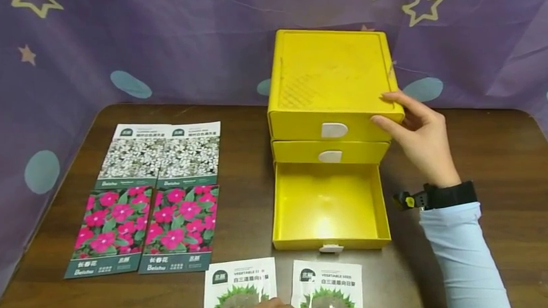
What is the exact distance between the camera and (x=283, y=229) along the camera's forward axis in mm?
547

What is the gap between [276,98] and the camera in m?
0.441

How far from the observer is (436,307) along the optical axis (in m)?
0.460

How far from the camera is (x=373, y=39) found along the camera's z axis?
50.8 centimetres

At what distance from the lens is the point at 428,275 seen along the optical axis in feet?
1.600

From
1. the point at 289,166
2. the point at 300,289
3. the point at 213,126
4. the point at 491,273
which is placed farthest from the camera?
the point at 213,126

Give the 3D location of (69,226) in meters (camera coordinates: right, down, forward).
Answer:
(-0.355, 0.142, 0.585)

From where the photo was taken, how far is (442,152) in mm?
384

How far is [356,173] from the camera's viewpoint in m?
0.590

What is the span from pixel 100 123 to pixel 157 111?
0.120m

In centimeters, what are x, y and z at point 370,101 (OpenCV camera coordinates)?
(13.6, -8.3, 43.1)

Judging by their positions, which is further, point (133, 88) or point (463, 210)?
point (133, 88)

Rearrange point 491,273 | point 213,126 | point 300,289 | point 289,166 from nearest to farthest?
point 491,273, point 300,289, point 289,166, point 213,126

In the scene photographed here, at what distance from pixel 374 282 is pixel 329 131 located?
0.910 ft

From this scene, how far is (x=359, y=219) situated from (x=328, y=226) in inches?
2.30

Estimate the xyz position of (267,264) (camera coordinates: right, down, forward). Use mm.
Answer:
(-11, 200, 509)

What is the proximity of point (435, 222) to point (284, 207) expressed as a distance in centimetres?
27.0

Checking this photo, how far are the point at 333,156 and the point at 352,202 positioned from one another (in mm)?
124

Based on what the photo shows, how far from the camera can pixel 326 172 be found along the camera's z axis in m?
0.600

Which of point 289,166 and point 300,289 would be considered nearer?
point 300,289

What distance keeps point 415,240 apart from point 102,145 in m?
0.654

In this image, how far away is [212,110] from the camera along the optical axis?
73.1cm

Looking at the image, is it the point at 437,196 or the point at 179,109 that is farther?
the point at 179,109
